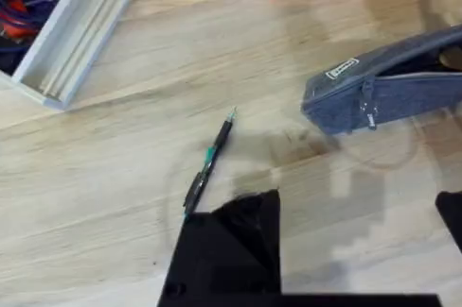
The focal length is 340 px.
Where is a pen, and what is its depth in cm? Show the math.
Location: (209, 169)
Endpoints: (183, 217), (234, 108)
Apparent span = √((234 − 183)² + (217 − 108)²) = 120 px
Actual span ≈ 15.1 cm
Depth = focal length × actual span ÷ apparent span = 340 × 15.1 ÷ 120 = 42.8 cm
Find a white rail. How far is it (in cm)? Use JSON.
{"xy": [66, 47], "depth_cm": 41.6}
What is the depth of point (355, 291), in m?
0.448
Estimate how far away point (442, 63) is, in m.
0.419
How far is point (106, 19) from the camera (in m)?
0.422
